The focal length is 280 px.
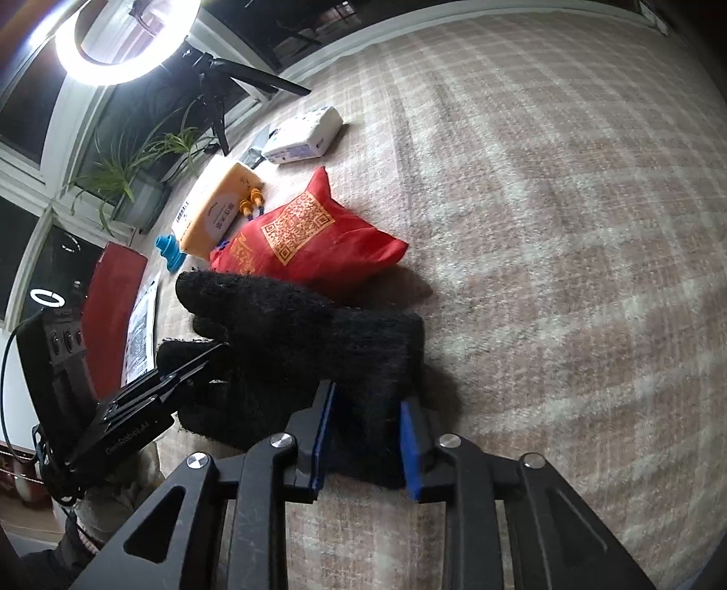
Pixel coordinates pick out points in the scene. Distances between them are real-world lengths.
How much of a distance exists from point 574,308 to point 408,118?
195mm

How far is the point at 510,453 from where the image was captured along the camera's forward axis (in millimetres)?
102

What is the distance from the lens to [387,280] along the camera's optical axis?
0.516 ft

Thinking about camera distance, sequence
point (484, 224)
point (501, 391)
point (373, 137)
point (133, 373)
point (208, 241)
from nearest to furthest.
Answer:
1. point (501, 391)
2. point (484, 224)
3. point (373, 137)
4. point (208, 241)
5. point (133, 373)

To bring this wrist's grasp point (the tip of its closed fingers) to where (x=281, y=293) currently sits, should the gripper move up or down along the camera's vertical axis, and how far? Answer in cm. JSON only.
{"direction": "up", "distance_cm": 4.7}

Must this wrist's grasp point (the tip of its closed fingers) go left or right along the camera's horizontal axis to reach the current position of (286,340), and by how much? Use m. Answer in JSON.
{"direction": "left", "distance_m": 0.038}

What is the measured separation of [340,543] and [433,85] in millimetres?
364

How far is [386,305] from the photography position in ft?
0.50

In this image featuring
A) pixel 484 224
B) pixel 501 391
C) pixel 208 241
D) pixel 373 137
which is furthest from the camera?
pixel 208 241

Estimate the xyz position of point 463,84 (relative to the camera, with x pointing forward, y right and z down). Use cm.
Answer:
(17.7, 8.9, -20.8)

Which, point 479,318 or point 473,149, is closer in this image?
point 479,318

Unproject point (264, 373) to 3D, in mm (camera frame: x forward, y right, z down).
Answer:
(141, -53, 31)

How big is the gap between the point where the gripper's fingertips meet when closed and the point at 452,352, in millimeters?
45

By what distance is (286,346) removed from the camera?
0.13 meters

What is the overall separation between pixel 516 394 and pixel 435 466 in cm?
6.2

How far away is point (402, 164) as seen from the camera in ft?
0.58

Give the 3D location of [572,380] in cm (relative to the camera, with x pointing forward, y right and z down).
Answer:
(9.8, 9.3, 2.9)

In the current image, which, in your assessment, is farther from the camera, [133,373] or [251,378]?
[133,373]

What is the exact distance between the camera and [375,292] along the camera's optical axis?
6.24 inches

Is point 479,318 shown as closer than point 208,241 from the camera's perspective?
Yes

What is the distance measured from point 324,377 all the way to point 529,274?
11.0 cm

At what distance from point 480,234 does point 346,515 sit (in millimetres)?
171

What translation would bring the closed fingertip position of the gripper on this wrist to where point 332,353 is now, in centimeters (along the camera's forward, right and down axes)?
(-0.7, -1.5, -1.9)

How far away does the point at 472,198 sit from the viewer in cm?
14.6

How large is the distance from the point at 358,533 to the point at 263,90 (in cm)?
60.9

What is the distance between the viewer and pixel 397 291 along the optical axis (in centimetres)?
15.3

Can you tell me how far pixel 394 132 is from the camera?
0.19m
